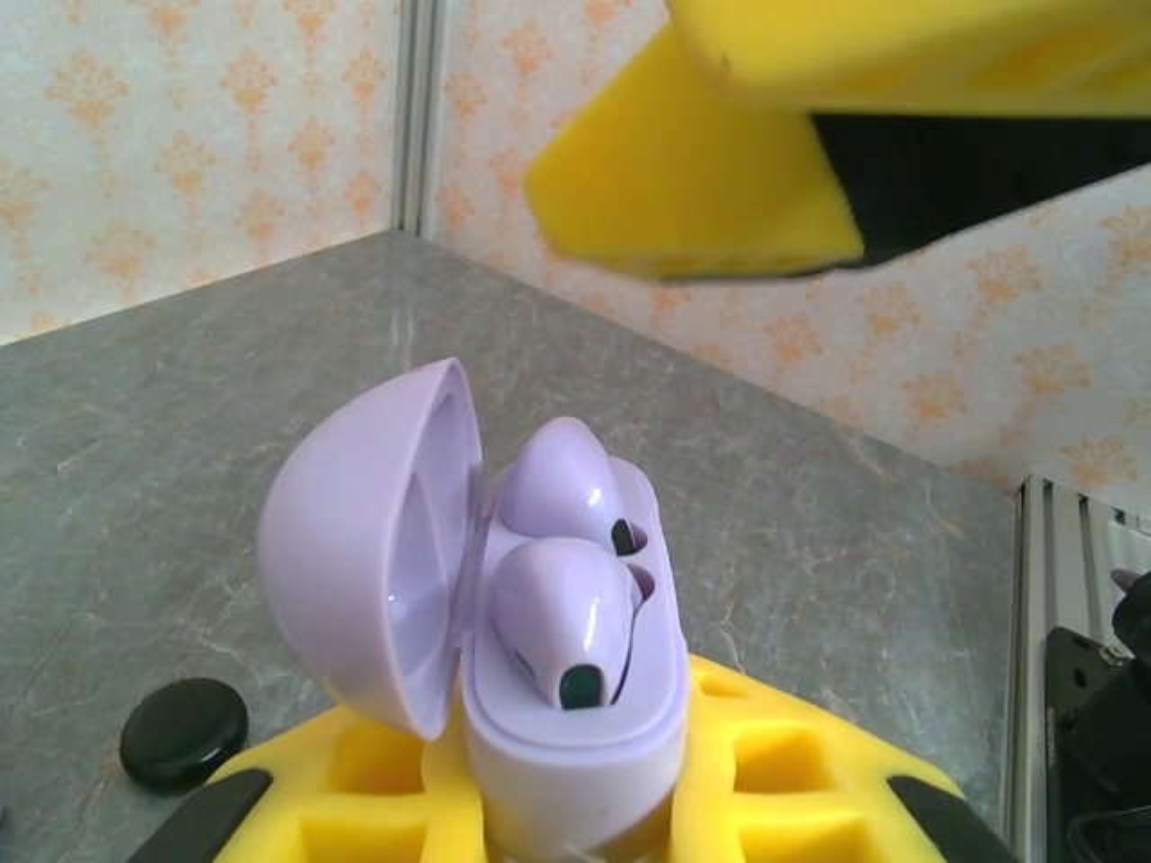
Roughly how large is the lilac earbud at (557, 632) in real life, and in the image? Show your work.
True size ≈ 1.3 cm
Edges: (543, 696), (578, 540)
Size in the image = √((578 − 543)² + (696 − 540)²) = 160 px
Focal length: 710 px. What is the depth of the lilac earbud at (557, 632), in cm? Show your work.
Distance from the camera = focal length × true size / size in the image = 710 × 1.3 / 160 = 5.8 cm
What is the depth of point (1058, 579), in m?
0.52
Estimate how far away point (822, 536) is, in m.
0.52
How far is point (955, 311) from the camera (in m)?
0.62
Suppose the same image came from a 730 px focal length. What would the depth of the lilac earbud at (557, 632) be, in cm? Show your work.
Distance from the camera = focal length × true size / size in the image = 730 × 1.3 / 160 = 5.9 cm
